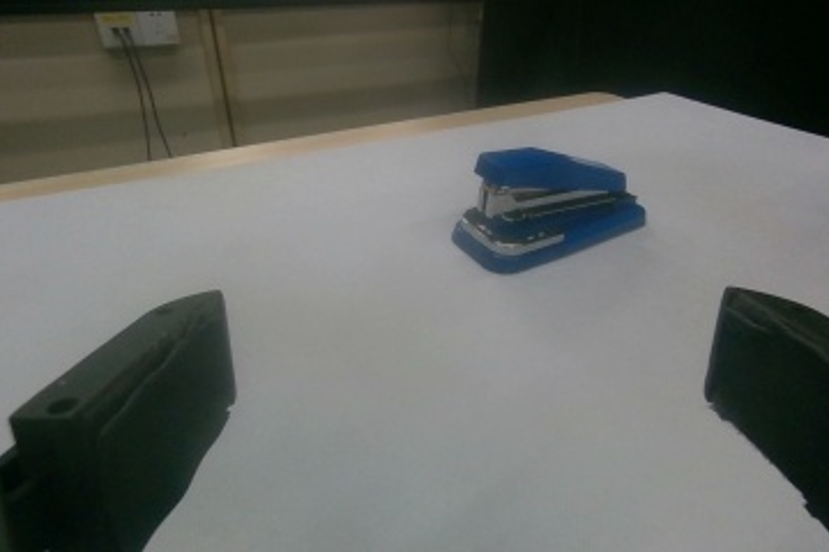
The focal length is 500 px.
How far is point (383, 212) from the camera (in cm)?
35.1
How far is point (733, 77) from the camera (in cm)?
83.4
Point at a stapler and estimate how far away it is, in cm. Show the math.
Position in the image: (556, 203)
Edges: (454, 229), (619, 171)
Apparent size = √((619 − 454)² + (229 − 171)²) = 175 px
True size ≈ 11.6 cm
Distance = focal length × true size ÷ apparent size = 500 × 11.6 ÷ 175 = 33.1 cm
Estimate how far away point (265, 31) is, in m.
1.380
